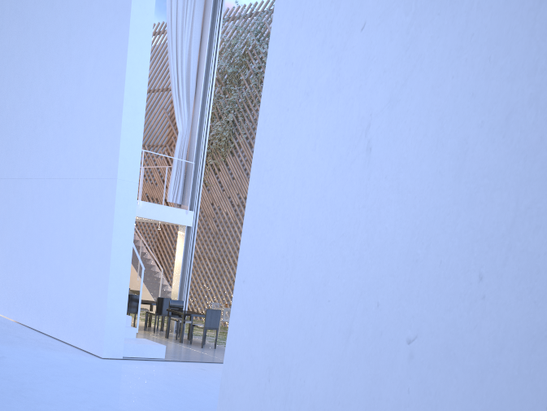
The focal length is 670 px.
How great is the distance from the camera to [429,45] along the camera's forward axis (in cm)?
96

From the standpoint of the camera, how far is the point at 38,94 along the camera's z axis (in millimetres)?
6991

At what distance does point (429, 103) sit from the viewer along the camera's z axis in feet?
3.07

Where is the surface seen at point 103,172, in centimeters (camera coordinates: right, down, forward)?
(-136, -25, 587)

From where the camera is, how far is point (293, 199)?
1089 mm

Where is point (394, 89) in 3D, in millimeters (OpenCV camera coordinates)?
(148, -128, 983)

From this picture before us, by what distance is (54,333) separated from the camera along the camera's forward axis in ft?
20.8

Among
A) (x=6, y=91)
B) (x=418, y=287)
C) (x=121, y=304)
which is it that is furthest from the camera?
(x=6, y=91)

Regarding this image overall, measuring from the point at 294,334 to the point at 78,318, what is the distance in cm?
529

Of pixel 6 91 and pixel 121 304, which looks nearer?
pixel 121 304

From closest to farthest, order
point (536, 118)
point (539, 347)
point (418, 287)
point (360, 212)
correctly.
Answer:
point (539, 347), point (536, 118), point (418, 287), point (360, 212)

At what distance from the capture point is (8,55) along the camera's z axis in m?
7.64

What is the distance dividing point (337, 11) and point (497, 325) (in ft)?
1.63

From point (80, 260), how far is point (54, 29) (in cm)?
198

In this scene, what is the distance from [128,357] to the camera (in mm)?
5805

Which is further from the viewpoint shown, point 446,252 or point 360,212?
point 360,212

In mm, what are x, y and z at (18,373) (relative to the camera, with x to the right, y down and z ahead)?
(-1720, 1025, 4420)

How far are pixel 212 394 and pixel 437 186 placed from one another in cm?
413

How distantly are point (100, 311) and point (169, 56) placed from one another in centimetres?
347

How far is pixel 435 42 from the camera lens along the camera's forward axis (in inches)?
37.4

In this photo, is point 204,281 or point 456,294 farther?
point 204,281

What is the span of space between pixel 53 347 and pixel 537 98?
553cm

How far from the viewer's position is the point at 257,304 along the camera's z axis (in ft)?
3.64
